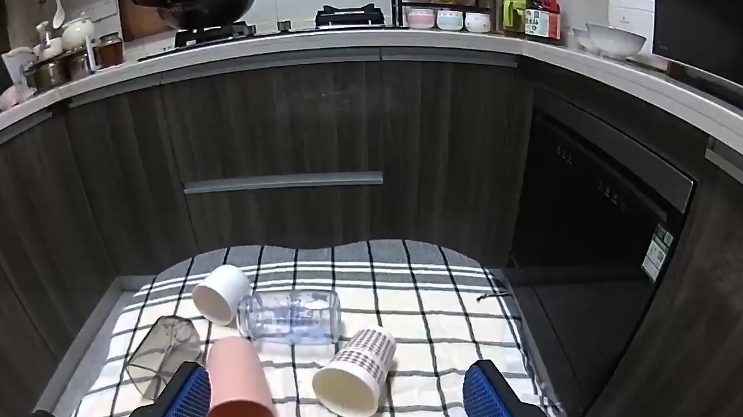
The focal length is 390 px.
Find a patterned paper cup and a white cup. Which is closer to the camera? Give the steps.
Patterned paper cup: at (356, 373), depth ≈ 36.7 cm
White cup: at (221, 294), depth ≈ 49.5 cm
Comparison: 36.7 < 49.5
Closer: patterned paper cup
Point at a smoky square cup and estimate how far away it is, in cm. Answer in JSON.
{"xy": [163, 354], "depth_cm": 40.1}
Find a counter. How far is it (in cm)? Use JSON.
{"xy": [268, 41], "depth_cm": 83.0}
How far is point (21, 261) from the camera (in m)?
0.818
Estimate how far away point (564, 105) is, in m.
0.700
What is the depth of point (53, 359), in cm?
93.5
